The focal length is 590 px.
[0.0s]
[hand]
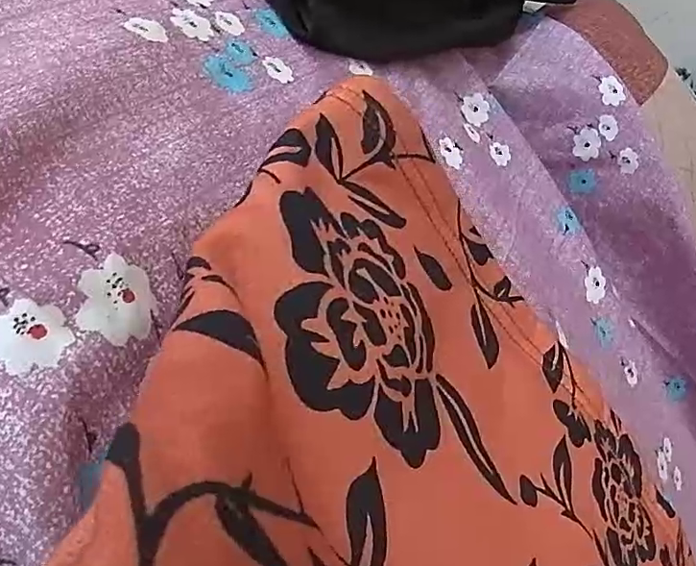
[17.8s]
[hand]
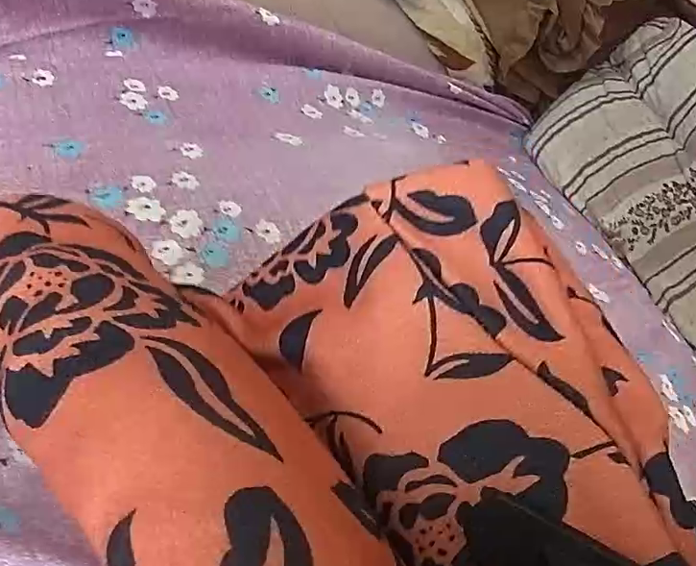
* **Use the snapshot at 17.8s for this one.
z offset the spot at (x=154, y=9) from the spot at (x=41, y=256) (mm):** 344
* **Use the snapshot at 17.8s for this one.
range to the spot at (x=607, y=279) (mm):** 567
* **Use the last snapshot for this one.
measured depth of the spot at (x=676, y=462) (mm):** 374
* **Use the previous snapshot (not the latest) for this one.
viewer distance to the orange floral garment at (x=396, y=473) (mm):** 140
